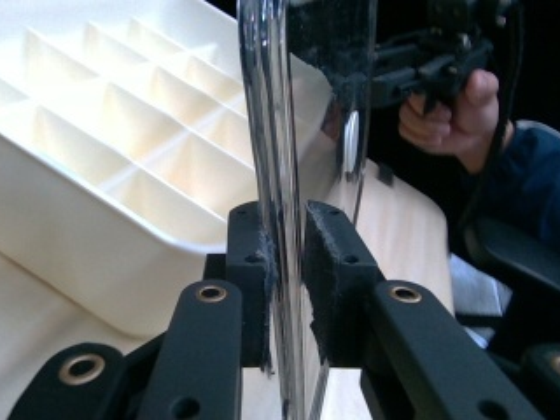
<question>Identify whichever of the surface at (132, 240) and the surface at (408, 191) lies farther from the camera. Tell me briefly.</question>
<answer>The surface at (408, 191) sits farther back.</answer>
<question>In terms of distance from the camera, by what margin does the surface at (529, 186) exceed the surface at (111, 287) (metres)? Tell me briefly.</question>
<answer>Something like 0.254 m.</answer>
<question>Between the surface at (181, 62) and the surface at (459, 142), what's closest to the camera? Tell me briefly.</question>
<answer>The closer one is the surface at (181, 62).</answer>
